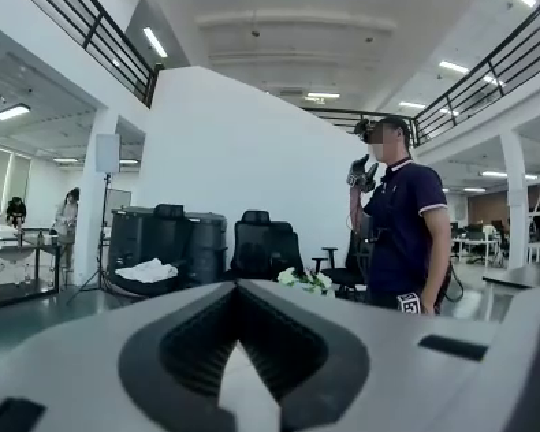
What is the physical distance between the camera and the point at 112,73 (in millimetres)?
1903

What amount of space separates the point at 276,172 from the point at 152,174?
1967mm

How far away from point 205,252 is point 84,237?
61.99 inches

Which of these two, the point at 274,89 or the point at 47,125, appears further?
the point at 274,89

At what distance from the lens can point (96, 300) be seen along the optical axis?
176.9cm

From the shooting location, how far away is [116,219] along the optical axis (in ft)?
6.93

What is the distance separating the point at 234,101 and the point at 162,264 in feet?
8.61

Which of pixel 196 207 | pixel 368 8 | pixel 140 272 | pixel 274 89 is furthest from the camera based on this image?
pixel 274 89

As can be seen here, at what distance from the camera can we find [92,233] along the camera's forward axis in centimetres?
204.5

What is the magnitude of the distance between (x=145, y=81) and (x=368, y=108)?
800.6cm

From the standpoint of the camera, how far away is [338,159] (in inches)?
119.55

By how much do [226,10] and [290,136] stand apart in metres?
4.45

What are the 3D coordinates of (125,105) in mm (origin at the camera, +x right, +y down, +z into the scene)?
(-2101, -1572, 2278)

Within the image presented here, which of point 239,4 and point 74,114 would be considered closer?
point 74,114

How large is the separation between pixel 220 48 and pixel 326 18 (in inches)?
131.46

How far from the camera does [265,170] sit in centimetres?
295.0

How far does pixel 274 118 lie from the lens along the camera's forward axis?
2.98 metres

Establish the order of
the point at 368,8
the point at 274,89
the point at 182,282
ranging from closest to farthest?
the point at 182,282
the point at 368,8
the point at 274,89

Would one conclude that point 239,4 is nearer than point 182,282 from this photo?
No

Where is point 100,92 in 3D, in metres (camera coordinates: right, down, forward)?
(-2.104, -1.504, 1.754)

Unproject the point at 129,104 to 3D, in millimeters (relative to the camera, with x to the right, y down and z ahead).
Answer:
(-2097, -1640, 2359)

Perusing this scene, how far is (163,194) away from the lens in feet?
9.48

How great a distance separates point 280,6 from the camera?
374.1cm
